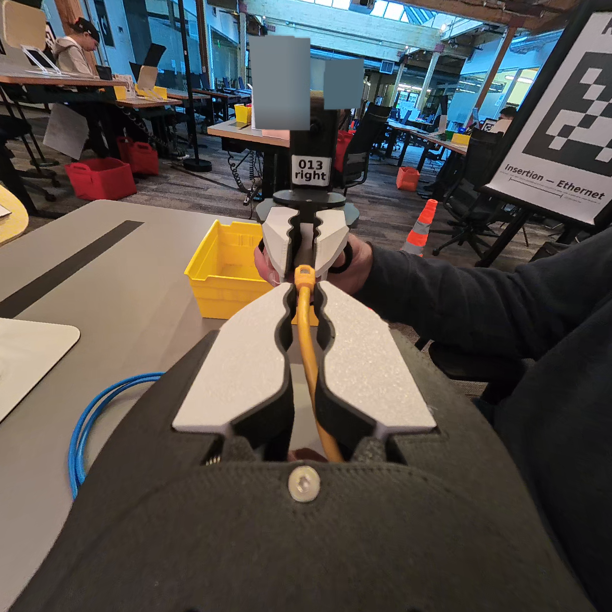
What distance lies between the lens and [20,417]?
303 mm

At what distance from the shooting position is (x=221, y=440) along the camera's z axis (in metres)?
0.061

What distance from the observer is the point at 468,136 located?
3608 mm

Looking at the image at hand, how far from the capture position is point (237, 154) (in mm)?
4476

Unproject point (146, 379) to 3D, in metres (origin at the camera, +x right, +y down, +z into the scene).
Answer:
(-0.213, 0.098, 0.343)

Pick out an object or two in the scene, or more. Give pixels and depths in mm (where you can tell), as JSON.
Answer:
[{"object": "yellow ethernet cord", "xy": [306, 347]}, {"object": "orange cone", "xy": [420, 228], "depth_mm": 1359}, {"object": "yellow bin", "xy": [225, 268], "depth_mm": 592}]

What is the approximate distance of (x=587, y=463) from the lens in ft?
0.765

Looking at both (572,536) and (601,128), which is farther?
(601,128)

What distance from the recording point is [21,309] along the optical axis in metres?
0.424

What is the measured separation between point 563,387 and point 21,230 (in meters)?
0.667

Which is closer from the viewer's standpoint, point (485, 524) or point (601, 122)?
point (485, 524)

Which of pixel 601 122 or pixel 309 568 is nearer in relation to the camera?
pixel 309 568

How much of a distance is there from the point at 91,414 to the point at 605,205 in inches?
34.88

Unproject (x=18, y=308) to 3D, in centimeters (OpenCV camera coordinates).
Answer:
(-47.6, 0.4, 42.4)

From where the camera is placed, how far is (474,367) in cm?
37.5

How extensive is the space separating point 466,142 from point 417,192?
0.876 meters

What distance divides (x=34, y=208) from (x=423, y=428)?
293.4 centimetres

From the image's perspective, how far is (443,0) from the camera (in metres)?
4.967
